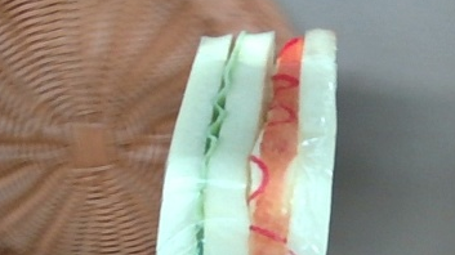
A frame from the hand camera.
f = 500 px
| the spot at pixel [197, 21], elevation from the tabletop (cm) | 1.6 |
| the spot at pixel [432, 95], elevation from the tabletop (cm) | 0.0 |
